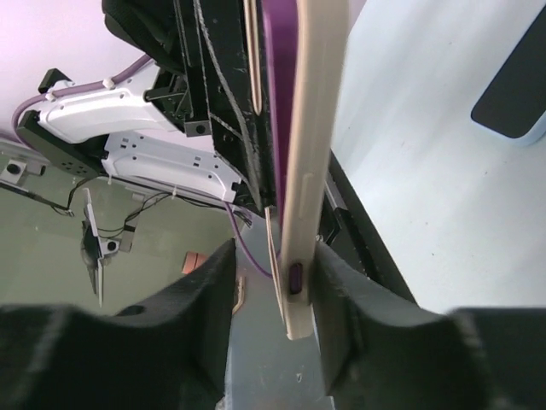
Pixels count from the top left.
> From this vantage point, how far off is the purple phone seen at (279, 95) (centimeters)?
Looking through the camera, the purple phone seen at (279, 95) is about 9.1cm away.
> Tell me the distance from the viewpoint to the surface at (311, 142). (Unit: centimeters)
The surface at (311, 142) is at a depth of 8.7cm.
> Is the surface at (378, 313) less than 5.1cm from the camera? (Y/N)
N
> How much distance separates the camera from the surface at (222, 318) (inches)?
From where the picture was taken, the surface at (222, 318) is about 4.1in away.
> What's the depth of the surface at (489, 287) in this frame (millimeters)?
The surface at (489, 287) appears at a camera distance of 261mm.
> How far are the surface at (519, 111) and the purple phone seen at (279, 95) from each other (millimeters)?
The distance from the surface at (519, 111) to the purple phone seen at (279, 95) is 266mm.
